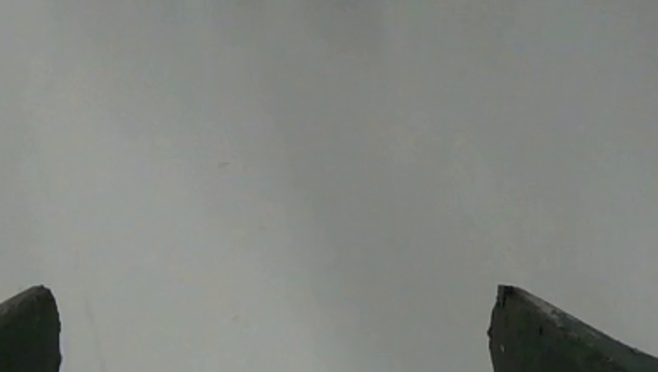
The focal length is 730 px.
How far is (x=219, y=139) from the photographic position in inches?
12.84

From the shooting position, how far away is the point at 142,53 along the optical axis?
343mm

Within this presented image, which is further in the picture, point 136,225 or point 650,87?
point 136,225

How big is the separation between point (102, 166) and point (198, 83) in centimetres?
6.0

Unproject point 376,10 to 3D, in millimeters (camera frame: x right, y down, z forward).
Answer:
(20, -76, 322)

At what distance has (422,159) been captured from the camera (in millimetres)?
304

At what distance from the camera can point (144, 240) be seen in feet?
1.065

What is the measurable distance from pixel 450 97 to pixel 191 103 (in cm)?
11.6

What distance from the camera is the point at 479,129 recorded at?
0.990ft

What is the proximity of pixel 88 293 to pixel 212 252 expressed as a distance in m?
0.063

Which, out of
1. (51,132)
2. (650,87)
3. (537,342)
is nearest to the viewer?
(537,342)

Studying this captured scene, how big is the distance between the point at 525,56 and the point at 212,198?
144 millimetres

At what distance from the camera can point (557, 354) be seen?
4.58 inches

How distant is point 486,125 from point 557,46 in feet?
0.139

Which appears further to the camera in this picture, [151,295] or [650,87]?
[151,295]

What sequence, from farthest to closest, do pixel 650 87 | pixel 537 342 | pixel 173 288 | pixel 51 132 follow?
pixel 51 132 > pixel 173 288 > pixel 650 87 > pixel 537 342

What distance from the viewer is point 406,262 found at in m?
0.297

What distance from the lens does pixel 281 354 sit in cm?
30.1

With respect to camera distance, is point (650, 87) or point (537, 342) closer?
point (537, 342)

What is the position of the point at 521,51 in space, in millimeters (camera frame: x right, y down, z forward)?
(78, -54, 304)

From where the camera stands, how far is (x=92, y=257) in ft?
1.078

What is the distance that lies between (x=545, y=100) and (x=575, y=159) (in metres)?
0.027

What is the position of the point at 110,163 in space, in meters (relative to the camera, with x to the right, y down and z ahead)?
(-0.103, -0.011, 0.336)
